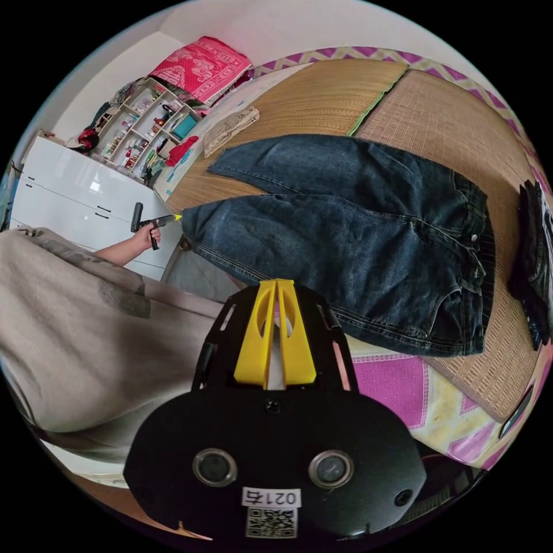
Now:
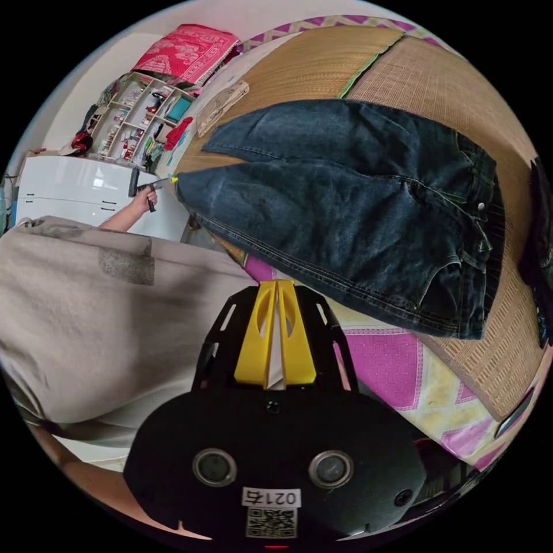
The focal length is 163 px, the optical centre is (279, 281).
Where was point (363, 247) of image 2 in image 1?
[376, 284]
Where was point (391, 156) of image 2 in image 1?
[397, 194]
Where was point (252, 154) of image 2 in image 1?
[262, 182]
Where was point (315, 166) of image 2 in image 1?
[327, 203]
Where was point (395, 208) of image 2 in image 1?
[403, 246]
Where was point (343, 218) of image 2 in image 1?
[356, 256]
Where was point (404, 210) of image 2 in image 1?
[411, 247]
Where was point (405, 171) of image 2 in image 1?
[410, 210]
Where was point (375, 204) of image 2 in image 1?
[385, 242]
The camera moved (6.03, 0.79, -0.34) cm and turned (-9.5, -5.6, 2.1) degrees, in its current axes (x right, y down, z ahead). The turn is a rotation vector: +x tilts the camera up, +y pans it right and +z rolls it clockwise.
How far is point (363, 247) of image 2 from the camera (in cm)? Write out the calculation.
In image 1: (376, 284)
Lens distortion: too large to triangulate
Depth by eye: about 26.0 cm
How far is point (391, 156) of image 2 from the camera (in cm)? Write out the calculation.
In image 1: (397, 194)
Lens distortion: too large to triangulate
Depth by eye: about 21.8 cm
